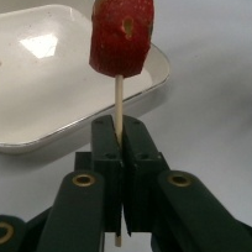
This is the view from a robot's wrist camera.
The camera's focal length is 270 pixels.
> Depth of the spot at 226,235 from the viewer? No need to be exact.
5 cm
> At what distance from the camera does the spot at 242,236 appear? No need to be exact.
5 cm
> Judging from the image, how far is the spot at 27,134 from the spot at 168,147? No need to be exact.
9 cm
